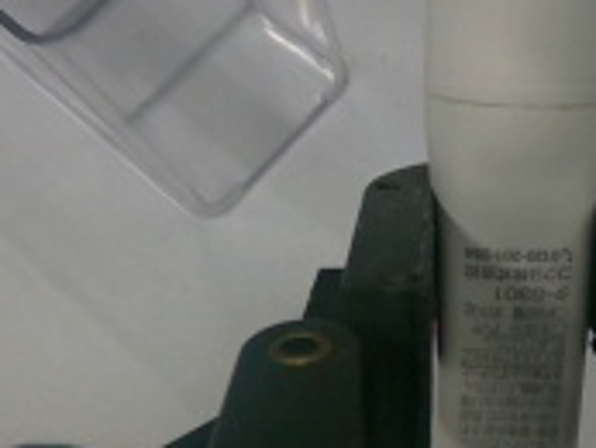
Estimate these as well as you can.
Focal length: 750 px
How far does the surface at 425,332 lie from the point of view of this shot, in millimetres? No need to be exact.
=> 76
How far does the surface at 5,129 lie from the point of view of this shot, in millimetres? No need to be exact.
=> 239
How far does the surface at 494,49 lie from the point of view of this shot, in millimetres? No need to be exact.
=> 82
How far does the surface at 521,163 lie from the point of view of this shot, in millimetres? No need to be exact.
=> 85
How far does the surface at 339,194 lie from the point of view of this shot, in millimetres? No need to be exact.
=> 206
How far does the surface at 459,132 lie from the point of view of this shot, in millimetres? No need to be exact.
=> 88
